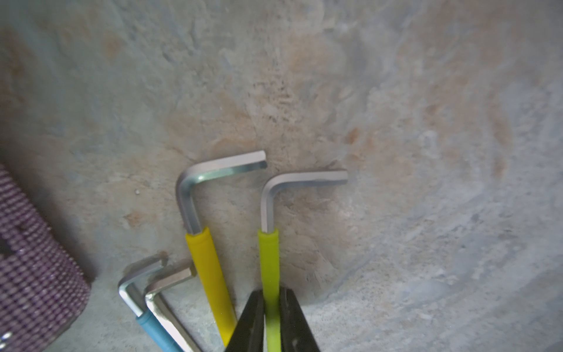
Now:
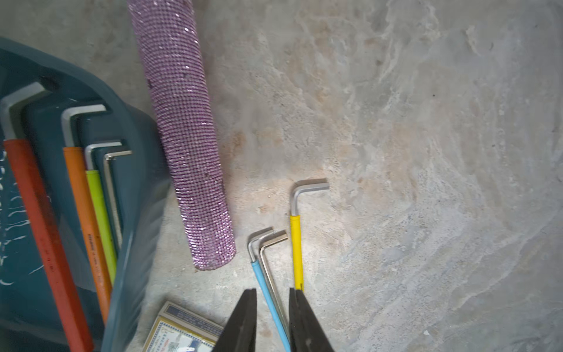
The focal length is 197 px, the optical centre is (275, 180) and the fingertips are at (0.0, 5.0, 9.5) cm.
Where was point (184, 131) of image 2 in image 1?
out of view
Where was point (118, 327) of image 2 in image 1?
out of view
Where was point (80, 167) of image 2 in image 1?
out of view
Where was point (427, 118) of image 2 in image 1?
out of view
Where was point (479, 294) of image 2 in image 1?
out of view
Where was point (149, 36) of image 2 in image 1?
out of view
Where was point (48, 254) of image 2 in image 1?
out of view
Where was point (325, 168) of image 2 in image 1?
[257, 112]
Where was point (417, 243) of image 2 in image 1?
[486, 269]
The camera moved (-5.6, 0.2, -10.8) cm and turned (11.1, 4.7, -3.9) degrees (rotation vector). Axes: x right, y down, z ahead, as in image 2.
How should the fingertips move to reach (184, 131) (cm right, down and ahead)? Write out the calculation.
Same point in image 1: out of view, so can't triangulate
Depth ≈ 13.6 cm
Right of the camera ≈ -6.3 cm
Down from the camera ≈ -3.2 cm
From the fingertips = (right, down, depth) - fingertips = (-6.3, -3.2, 13.6) - (0.0, 5.0, 9.5) = (-6.3, -8.2, 4.1) cm
Between the fingers? no
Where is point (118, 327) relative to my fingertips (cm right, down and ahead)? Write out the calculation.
Same point in image 1: out of view, so can't triangulate
Depth ≈ 12.9 cm
Right of the camera ≈ -10.4 cm
Down from the camera ≈ 9.0 cm
From the fingertips = (right, down, depth) - fingertips = (-10.4, 9.0, 12.9) - (0.0, 5.0, 9.5) = (-10.4, 4.0, 3.4) cm
Between the fingers? no
